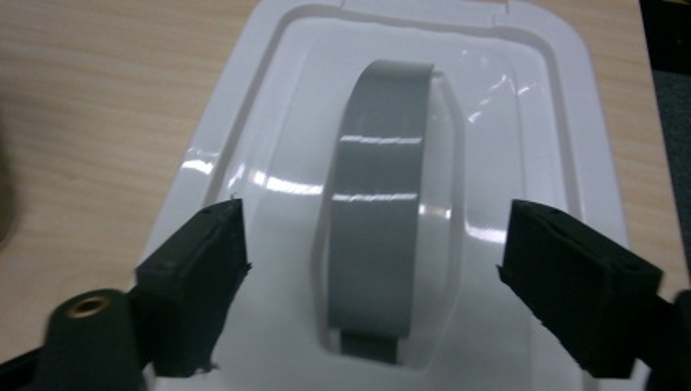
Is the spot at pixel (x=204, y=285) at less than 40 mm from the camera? No
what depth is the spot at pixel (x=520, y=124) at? 159 mm
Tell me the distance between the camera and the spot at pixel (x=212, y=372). 111 mm
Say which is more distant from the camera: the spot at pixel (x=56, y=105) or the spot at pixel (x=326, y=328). The spot at pixel (x=56, y=105)
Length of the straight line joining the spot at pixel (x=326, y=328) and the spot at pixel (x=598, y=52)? 193 mm
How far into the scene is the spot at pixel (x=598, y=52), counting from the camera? 183 mm
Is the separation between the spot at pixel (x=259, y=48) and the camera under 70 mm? No
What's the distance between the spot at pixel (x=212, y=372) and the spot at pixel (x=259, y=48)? 142 mm
